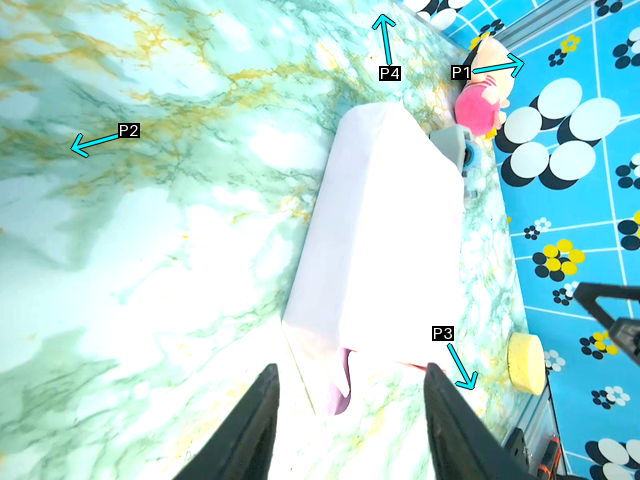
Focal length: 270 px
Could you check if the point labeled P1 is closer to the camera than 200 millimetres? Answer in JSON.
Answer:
{"value": false}
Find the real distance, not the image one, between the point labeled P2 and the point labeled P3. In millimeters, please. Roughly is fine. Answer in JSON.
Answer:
{"value_mm": 518}
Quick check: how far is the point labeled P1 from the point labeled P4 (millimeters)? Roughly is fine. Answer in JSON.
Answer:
{"value_mm": 425}
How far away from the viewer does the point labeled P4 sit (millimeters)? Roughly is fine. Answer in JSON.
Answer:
{"value_mm": 369}
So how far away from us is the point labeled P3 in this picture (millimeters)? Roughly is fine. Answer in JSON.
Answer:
{"value_mm": 405}
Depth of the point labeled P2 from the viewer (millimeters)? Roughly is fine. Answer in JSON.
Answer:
{"value_mm": 175}
